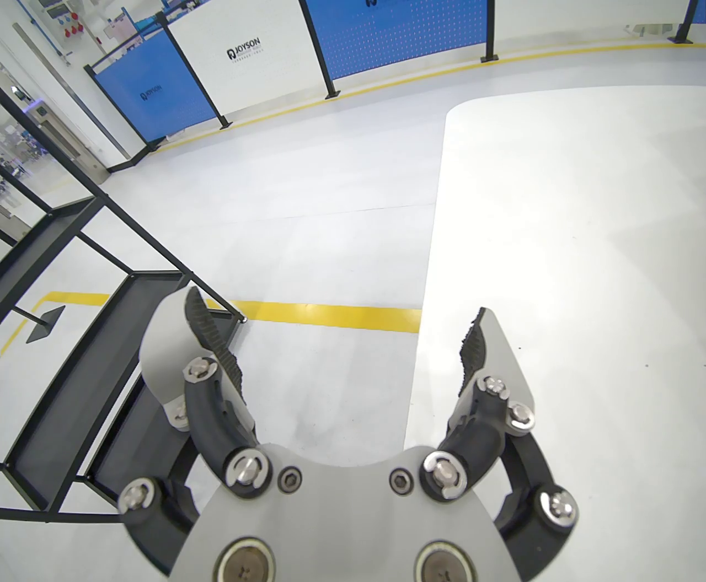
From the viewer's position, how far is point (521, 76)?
172.3cm

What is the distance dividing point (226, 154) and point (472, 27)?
2264 mm

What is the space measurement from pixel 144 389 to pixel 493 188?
1329 mm

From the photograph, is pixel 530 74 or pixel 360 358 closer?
pixel 360 358

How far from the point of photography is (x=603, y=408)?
0.178m

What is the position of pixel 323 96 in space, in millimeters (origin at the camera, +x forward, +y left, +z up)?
(2505, 179, 1954)

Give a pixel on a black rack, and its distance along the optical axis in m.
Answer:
[95, 375], 0.763 m

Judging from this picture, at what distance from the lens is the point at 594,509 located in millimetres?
150

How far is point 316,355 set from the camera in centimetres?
98.4

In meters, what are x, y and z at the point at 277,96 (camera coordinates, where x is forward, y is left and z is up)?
(2.595, 0.655, 2.025)

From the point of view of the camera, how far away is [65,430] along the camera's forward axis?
672 mm

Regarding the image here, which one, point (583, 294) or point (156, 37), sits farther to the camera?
point (156, 37)

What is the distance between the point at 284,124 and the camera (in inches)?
93.65

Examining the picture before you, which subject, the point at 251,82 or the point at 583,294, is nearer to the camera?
the point at 583,294

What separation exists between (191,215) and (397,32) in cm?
218.8

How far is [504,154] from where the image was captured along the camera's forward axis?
35.2cm

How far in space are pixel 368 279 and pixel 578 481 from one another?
0.966 m

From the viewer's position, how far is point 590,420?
177mm
